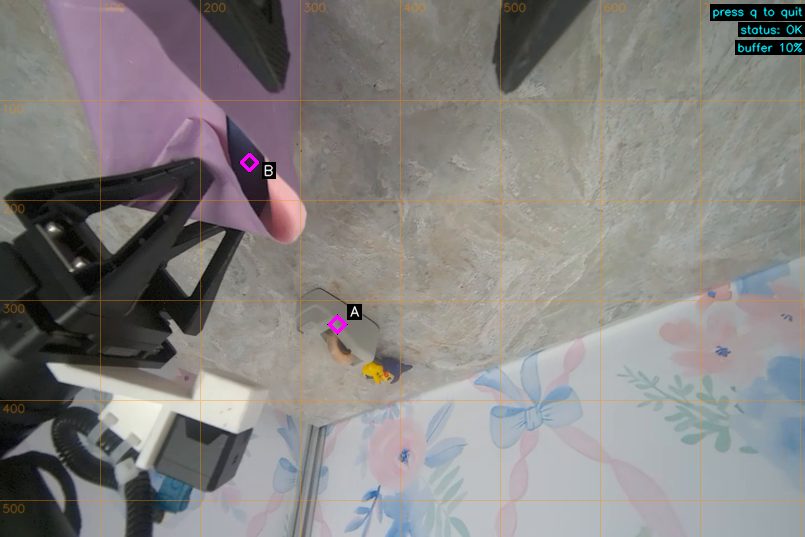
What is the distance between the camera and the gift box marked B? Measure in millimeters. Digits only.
181

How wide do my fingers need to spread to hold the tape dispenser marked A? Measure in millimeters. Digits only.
56

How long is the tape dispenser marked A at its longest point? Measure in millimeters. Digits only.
125

